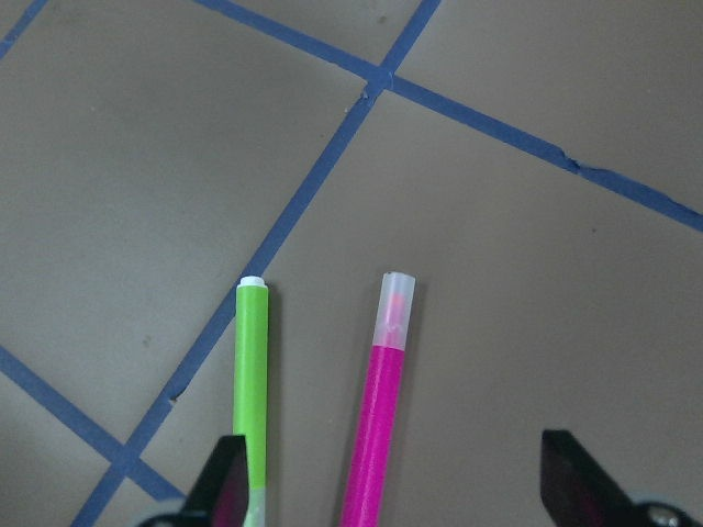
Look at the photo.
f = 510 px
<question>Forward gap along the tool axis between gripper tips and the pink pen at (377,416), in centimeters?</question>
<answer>Roughly 6.6 cm.</answer>
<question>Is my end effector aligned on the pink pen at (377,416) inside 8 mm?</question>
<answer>Nope</answer>
